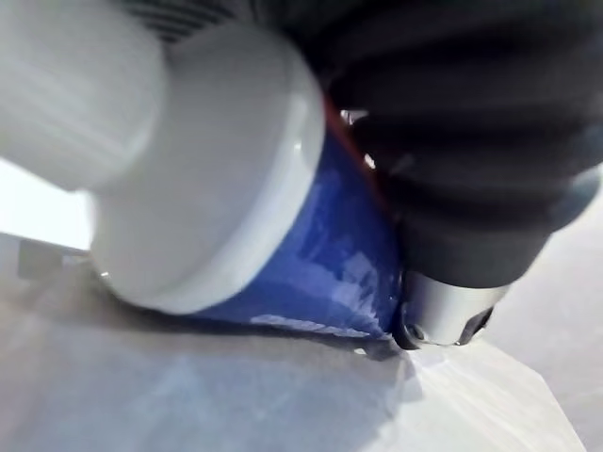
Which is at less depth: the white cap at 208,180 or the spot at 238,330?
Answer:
white cap at 208,180
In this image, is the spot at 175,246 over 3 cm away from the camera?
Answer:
Yes.
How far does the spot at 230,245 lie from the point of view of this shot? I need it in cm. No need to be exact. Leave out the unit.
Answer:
6
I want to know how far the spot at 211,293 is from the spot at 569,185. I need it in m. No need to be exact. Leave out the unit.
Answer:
0.08
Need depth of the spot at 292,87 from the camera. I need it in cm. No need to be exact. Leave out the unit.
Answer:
5
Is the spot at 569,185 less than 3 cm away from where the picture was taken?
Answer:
No.
